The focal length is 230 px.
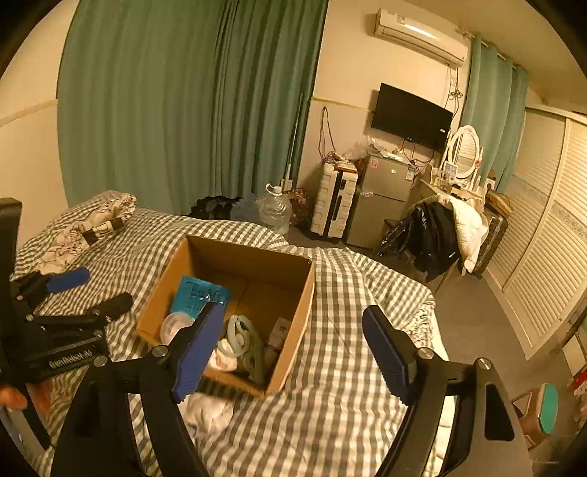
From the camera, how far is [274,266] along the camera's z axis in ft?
1.117

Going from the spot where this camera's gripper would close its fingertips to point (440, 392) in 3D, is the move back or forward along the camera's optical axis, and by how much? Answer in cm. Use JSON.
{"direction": "back", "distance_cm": 7.6}

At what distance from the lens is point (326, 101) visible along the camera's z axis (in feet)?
5.504

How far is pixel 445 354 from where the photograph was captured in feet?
1.454

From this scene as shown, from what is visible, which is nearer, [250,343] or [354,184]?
[250,343]

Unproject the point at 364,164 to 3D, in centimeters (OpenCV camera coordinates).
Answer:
(55.4, -64.1, 163.7)

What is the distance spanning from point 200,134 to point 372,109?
1557 millimetres

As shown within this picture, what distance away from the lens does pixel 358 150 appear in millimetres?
1836

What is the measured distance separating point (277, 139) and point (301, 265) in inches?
77.85

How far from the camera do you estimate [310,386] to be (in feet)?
0.896

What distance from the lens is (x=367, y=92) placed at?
5.104 feet

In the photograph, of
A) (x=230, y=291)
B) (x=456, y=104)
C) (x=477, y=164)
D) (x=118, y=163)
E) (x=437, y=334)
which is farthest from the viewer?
(x=477, y=164)

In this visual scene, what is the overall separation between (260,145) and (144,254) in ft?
6.098

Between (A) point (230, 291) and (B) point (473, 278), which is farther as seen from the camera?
(B) point (473, 278)

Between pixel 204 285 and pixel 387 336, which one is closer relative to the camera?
pixel 387 336

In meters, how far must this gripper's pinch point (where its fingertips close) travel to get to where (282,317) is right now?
0.244

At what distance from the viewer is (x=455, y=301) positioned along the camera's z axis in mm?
1486

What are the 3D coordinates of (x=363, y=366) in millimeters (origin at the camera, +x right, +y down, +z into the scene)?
(102, 179, 288)

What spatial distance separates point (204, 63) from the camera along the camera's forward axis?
1343 millimetres

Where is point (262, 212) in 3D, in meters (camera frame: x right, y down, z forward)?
(-0.226, -0.233, 1.594)

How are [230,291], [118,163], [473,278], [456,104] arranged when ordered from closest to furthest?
1. [230,291]
2. [118,163]
3. [456,104]
4. [473,278]

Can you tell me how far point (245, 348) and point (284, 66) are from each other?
219.2cm

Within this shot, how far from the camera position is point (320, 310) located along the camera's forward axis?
35.9 cm

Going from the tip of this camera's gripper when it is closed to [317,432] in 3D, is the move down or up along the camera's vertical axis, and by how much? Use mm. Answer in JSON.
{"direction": "down", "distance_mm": 192}

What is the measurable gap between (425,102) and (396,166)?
0.739 metres

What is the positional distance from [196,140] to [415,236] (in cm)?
187.3

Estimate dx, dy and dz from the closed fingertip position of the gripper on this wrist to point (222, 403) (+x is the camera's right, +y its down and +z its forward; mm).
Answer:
(-94, 167, 99)
